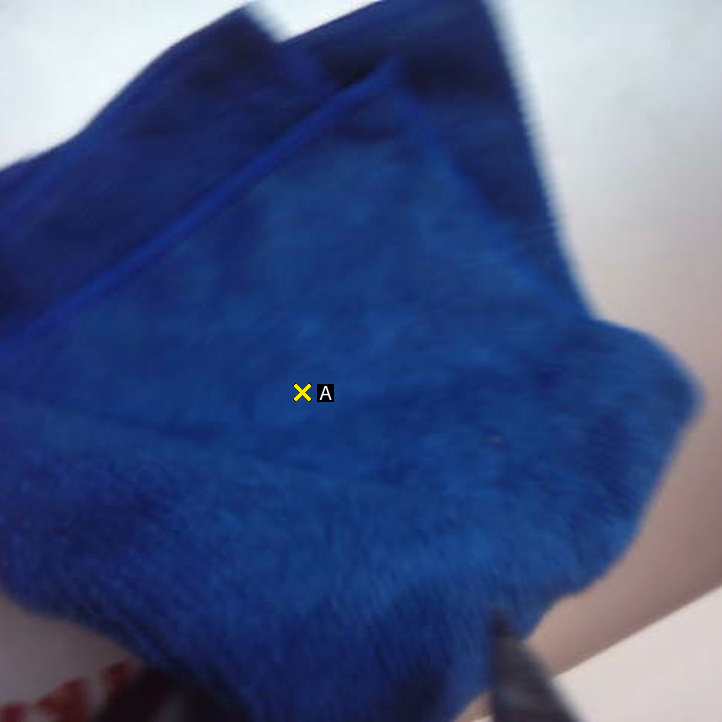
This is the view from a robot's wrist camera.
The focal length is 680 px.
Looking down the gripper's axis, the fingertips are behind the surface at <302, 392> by 7.2 cm.
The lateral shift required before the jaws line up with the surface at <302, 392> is 1.9 cm left.
